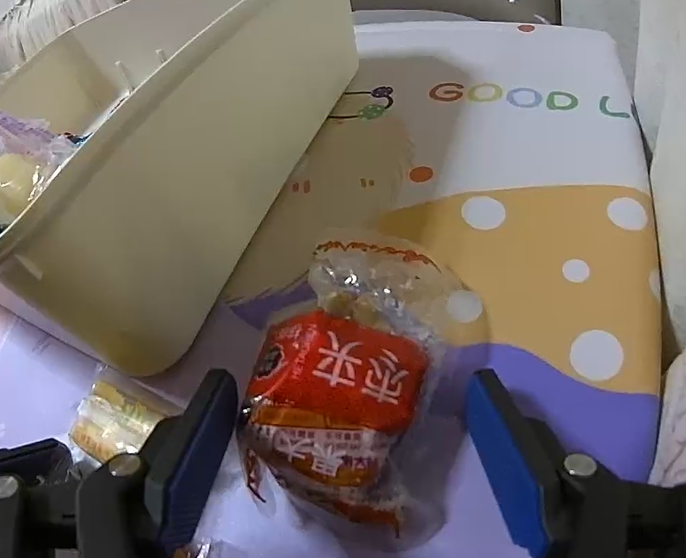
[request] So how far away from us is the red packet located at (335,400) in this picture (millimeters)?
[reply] Around 106 mm
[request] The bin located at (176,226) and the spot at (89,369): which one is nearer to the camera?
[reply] The bin located at (176,226)
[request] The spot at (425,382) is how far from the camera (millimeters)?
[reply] Around 116 mm
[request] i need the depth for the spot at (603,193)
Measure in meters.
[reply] Around 0.157 m
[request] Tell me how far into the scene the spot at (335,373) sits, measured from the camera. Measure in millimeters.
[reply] Around 108 mm
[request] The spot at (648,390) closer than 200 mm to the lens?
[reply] Yes
